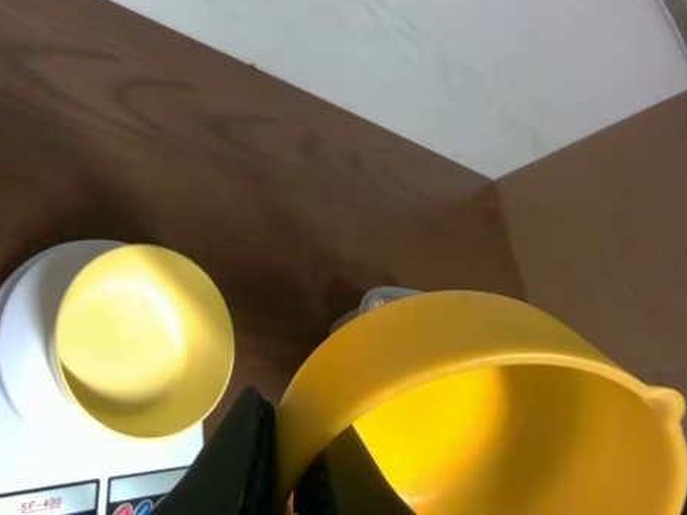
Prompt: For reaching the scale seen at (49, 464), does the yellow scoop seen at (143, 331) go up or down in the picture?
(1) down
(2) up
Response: 1

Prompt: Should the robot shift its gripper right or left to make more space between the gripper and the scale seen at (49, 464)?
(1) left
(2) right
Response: 2

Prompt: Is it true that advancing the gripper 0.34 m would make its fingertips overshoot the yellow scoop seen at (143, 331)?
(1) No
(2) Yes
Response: 2

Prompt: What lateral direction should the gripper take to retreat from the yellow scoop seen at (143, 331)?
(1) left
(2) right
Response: 2

